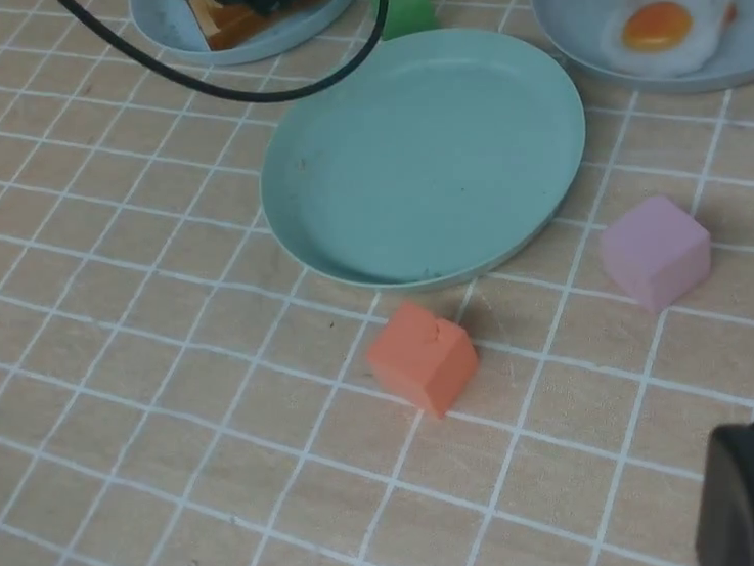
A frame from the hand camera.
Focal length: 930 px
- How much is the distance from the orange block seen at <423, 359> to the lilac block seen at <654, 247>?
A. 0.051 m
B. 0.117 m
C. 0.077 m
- B. 0.117 m
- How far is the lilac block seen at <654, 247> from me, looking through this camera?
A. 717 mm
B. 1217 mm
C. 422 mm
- C. 422 mm
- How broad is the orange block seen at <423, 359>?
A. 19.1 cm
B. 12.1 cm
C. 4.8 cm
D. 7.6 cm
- C. 4.8 cm
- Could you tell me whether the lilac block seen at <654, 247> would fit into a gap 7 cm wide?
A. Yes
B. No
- A. Yes
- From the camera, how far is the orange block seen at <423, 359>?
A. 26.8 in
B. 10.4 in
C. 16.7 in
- C. 16.7 in
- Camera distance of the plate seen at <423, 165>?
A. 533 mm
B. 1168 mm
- A. 533 mm
